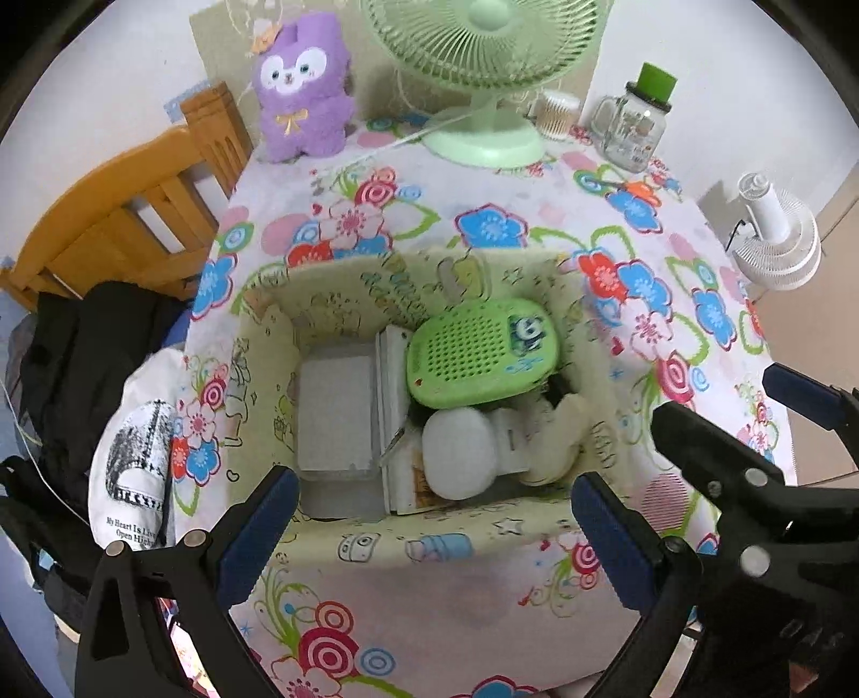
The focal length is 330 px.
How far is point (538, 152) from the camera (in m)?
0.359
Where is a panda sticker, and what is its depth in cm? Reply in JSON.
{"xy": [528, 335], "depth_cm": 18.6}
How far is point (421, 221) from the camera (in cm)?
31.3
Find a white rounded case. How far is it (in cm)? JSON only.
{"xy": [457, 454], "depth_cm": 17.9}
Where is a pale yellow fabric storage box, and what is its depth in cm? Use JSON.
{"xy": [430, 532], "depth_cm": 13.8}
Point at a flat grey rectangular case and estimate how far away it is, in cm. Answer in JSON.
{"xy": [336, 408], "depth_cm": 20.7}
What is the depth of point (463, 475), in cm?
17.5
